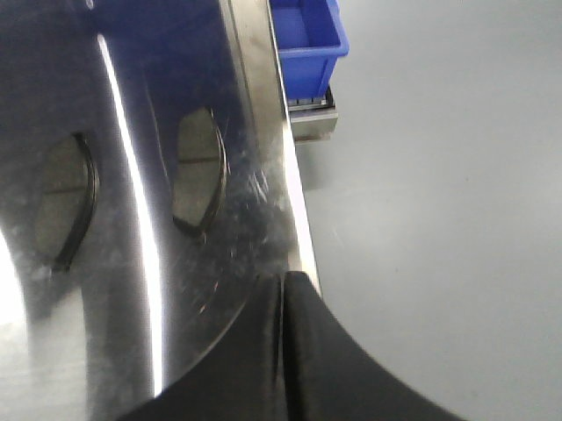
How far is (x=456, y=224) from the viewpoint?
3.664 feet

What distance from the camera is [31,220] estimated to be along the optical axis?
0.32 metres

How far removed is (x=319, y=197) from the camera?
1140 millimetres

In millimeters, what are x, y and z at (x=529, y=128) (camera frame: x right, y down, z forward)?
(715, -198, 1253)

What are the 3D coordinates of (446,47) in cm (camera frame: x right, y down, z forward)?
(52.6, -47.3, 137.7)

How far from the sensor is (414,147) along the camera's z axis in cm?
121.3

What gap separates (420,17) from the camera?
4.674ft

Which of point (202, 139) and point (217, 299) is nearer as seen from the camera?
point (217, 299)

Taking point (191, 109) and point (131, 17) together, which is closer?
point (191, 109)

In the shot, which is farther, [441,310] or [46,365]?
[441,310]

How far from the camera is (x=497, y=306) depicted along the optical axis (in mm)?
1038

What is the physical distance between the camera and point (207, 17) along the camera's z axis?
387 mm

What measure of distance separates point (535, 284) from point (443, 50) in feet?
2.47

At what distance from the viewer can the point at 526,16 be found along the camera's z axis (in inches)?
56.74

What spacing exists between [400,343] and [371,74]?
0.78 meters

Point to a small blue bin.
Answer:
(306, 43)

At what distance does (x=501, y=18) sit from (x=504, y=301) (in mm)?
946

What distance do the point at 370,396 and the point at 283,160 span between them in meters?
0.26
